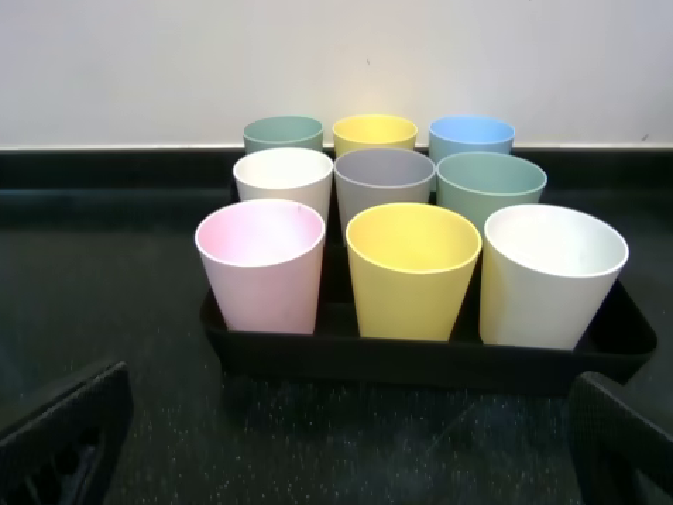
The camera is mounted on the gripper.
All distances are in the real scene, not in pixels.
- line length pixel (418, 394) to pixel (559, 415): 8 cm.
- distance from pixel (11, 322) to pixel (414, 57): 44 cm.
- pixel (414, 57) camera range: 48 cm.
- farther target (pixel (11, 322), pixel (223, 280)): Pixel (11, 322).
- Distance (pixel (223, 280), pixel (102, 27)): 37 cm.
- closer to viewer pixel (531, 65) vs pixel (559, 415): Pixel (559, 415).
